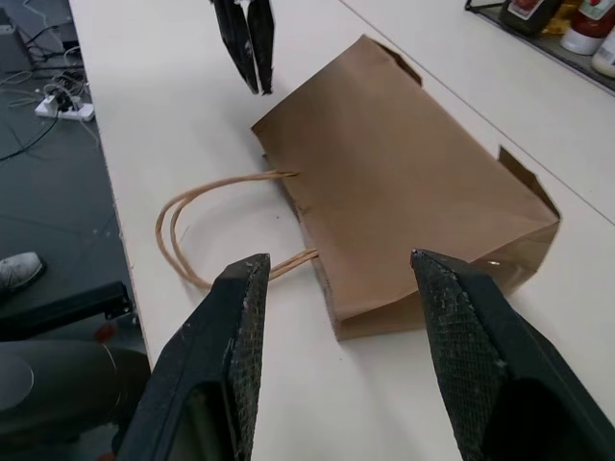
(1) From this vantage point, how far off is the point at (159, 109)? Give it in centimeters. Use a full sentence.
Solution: Looking through the camera, the point at (159, 109) is about 38.4 centimeters away.
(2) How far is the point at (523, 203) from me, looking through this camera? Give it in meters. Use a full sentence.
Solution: The estimated depth of the point at (523, 203) from the camera is 0.206 meters.
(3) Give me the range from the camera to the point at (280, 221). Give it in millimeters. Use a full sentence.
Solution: The camera sees the point at (280, 221) at a depth of 300 millimeters.
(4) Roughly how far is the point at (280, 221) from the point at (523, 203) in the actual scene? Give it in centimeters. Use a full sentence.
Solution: The vector from the point at (280, 221) to the point at (523, 203) has a length of 16.8 centimeters.
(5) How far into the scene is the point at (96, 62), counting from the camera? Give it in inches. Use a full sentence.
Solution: The estimated depth of the point at (96, 62) from the camera is 17.0 inches.
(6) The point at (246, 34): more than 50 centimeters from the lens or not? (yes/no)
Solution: No.
